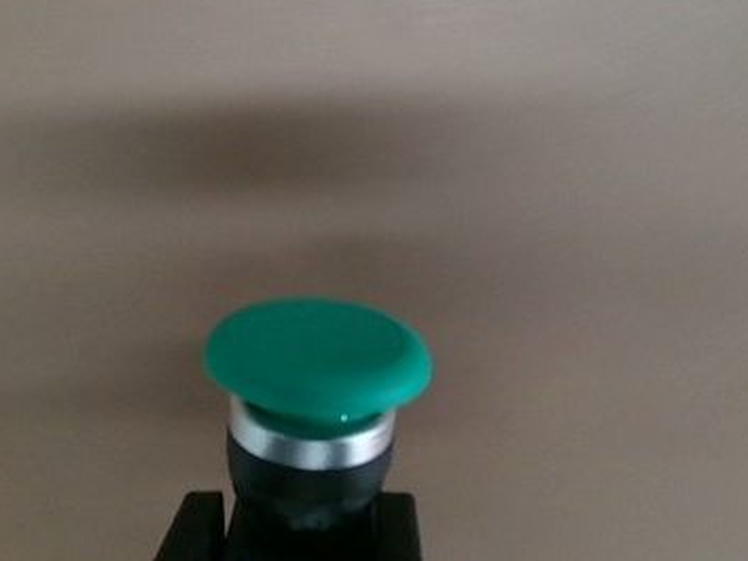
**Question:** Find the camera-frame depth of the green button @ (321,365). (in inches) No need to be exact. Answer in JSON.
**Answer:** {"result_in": 6}

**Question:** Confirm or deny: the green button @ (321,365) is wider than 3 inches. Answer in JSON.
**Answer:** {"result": false}

